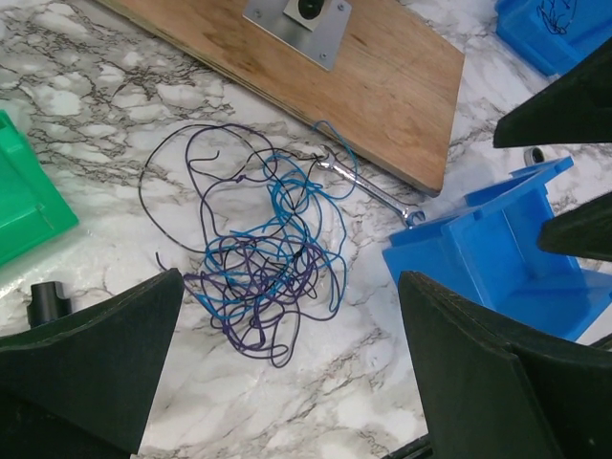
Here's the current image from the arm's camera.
If you read the photo like a line of English text, does the blue bin at (x=479, y=251) come after or before the middle? Answer in JSON.
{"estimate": "after"}
Moving sideways, through which edge could the wrench at (x=411, y=214) leave the frame after the shorter trip: right or left? Answer in JSON.
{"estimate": "right"}
